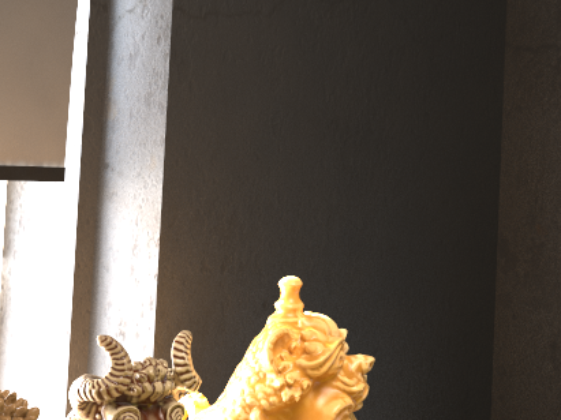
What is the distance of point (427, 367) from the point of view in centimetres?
301

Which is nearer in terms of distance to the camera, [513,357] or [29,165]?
[29,165]

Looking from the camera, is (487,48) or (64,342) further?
(487,48)

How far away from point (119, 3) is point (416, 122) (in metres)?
0.82

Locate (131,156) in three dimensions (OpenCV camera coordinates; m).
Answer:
(-0.30, -0.11, 2.45)

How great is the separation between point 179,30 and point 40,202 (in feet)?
1.70

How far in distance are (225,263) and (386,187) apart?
0.52 meters

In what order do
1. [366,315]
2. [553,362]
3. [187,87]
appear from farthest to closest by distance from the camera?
[553,362] > [366,315] > [187,87]

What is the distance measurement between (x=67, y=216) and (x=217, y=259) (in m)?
0.33

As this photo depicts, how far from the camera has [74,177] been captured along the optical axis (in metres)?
2.52

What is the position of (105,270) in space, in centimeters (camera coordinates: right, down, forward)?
(-36, 13, 251)

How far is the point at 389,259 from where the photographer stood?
113 inches

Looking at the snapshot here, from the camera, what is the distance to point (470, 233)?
3.09 m

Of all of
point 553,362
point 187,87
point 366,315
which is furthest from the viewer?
point 553,362

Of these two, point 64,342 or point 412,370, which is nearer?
point 64,342

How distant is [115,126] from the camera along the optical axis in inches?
98.2

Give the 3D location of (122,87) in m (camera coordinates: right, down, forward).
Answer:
(-0.33, -0.25, 2.48)

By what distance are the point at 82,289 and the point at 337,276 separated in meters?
0.59

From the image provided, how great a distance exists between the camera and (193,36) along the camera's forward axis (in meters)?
2.41

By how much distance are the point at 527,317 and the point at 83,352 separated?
116cm

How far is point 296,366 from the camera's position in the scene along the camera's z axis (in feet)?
6.61

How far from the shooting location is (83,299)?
8.33 feet

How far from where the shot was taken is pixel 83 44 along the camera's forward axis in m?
2.49
